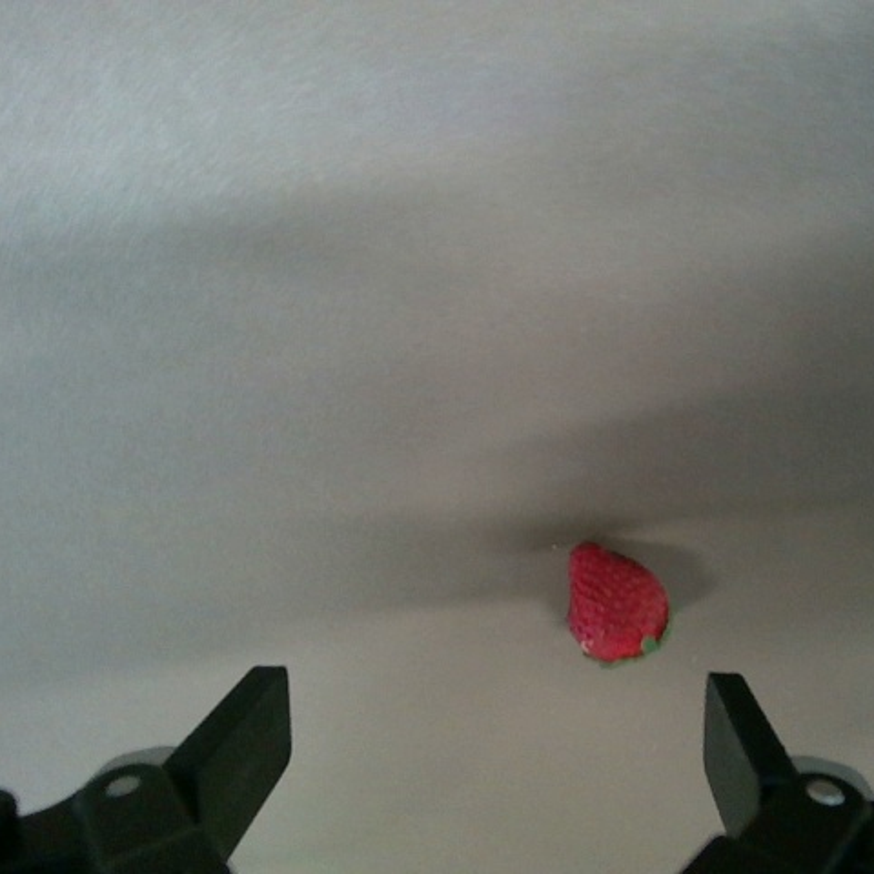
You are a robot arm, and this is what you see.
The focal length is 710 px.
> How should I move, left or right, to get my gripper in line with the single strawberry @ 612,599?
For the single strawberry @ 612,599, it's right.
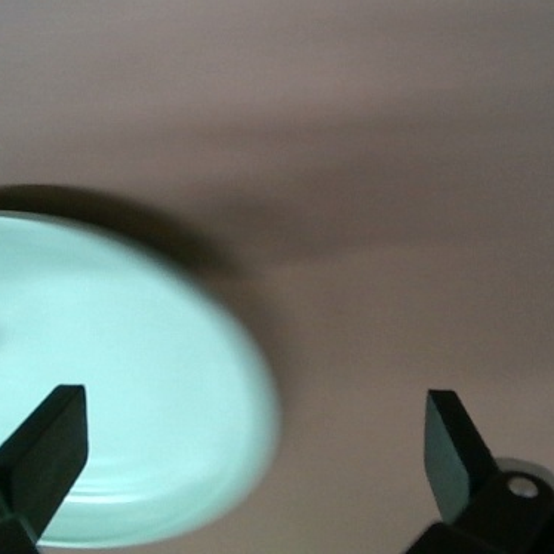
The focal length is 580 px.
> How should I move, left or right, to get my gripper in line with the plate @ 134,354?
For the plate @ 134,354, it's left.
